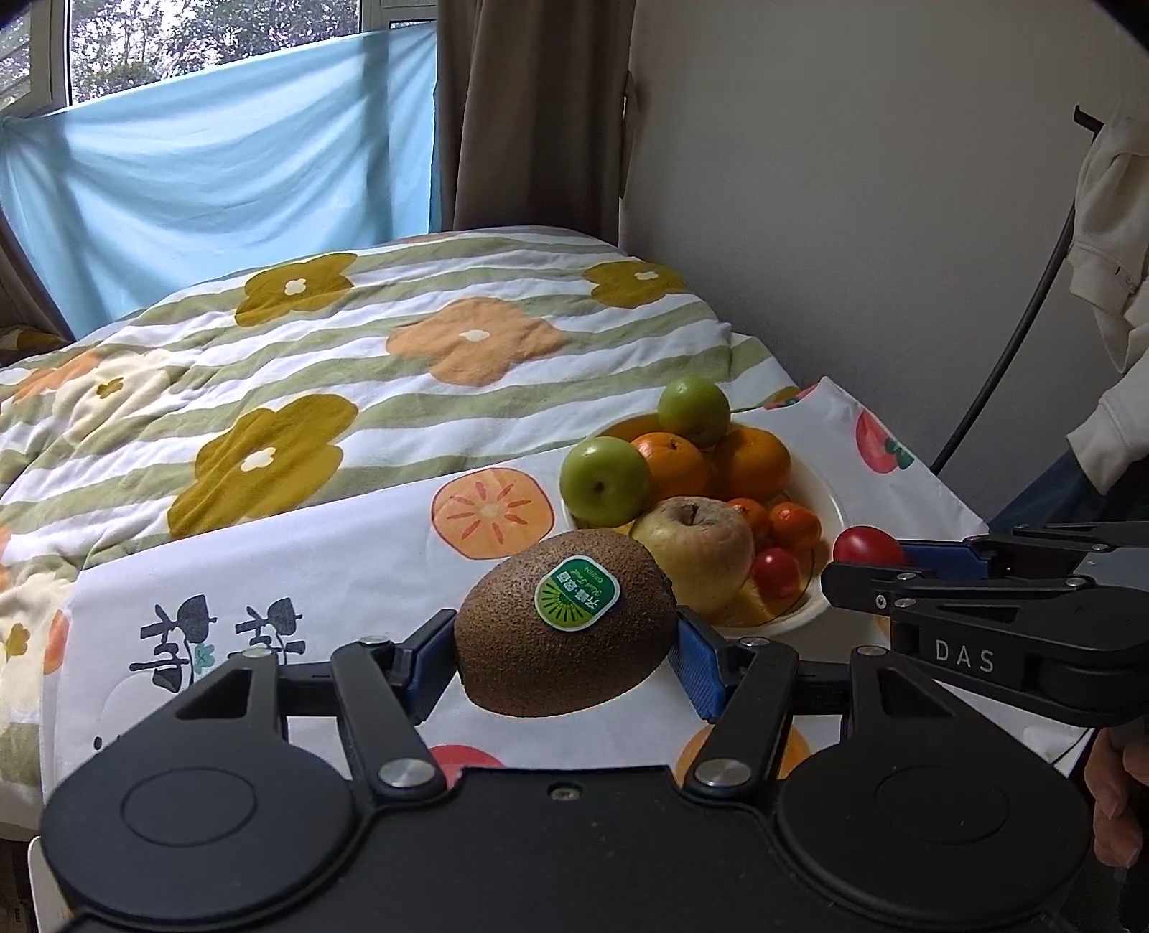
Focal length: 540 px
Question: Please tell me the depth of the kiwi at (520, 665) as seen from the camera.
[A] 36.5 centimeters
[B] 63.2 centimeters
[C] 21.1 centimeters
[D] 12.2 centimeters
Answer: [D] 12.2 centimeters

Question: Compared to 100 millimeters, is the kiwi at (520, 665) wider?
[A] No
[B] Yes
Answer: [A] No

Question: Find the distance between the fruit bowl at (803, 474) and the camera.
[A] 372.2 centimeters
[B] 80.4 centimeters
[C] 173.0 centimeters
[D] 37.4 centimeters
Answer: [D] 37.4 centimeters

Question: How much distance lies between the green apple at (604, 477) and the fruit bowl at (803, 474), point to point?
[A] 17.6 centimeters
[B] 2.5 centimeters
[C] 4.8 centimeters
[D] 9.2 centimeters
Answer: [A] 17.6 centimeters

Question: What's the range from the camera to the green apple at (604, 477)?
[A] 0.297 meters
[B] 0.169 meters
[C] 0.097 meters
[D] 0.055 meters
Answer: [A] 0.297 meters

